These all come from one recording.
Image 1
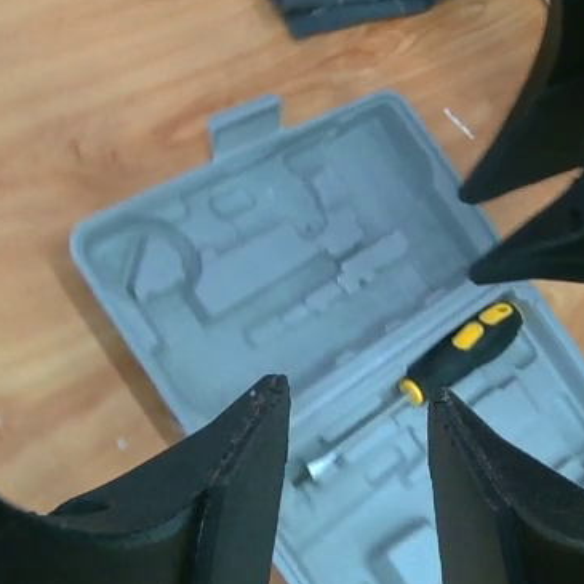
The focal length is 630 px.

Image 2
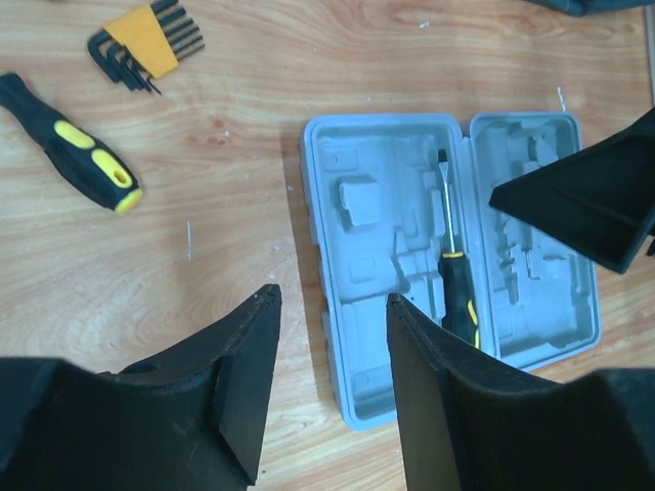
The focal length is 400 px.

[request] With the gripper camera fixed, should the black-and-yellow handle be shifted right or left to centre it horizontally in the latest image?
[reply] Right
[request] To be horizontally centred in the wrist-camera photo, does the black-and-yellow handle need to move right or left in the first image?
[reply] Left
